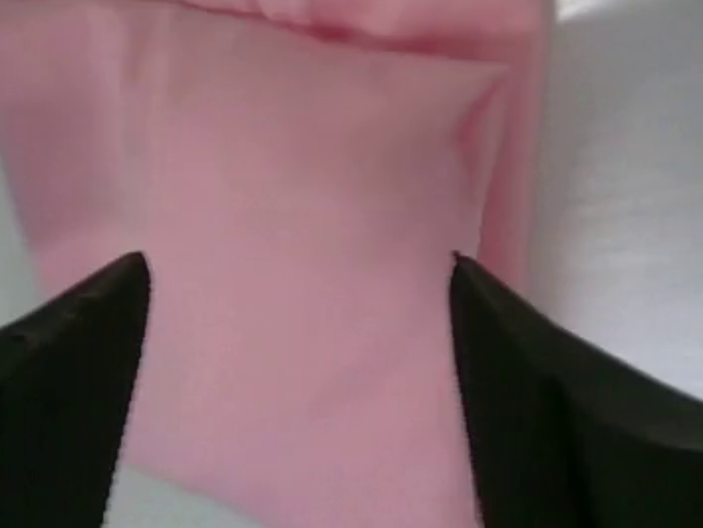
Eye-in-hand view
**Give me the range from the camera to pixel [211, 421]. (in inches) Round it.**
12in

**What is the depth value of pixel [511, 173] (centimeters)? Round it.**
22cm

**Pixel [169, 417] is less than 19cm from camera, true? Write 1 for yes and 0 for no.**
0

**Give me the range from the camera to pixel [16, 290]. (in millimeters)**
382mm

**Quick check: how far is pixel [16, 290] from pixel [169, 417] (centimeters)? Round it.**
13cm

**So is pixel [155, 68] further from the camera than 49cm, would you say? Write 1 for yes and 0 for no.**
0

